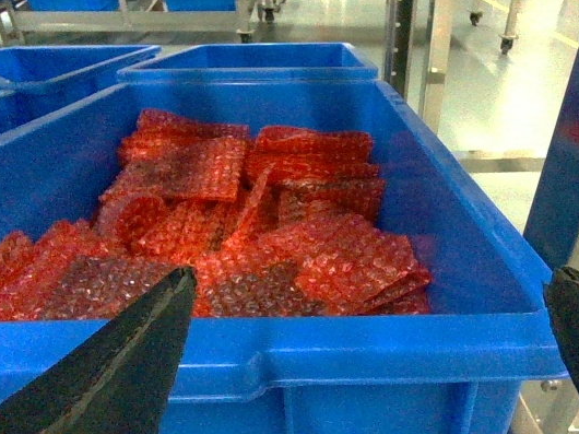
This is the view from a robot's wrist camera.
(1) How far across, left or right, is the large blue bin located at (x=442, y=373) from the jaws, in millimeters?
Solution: right by 28 millimeters
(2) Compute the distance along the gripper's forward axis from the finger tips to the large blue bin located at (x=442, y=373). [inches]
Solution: around 0.7 inches
